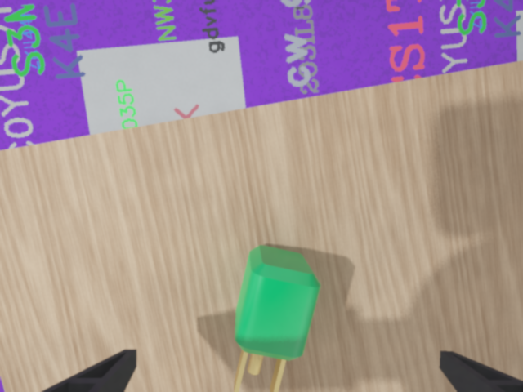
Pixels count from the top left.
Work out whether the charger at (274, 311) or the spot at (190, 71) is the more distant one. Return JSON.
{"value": "spot at (190, 71)"}
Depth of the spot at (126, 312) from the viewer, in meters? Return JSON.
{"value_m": 0.13}
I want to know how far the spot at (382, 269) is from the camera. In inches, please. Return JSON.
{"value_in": 5}
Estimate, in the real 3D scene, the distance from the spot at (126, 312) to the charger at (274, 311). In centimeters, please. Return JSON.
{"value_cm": 6}
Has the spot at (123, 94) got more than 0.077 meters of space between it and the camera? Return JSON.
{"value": true}
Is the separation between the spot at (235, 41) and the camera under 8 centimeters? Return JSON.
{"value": false}
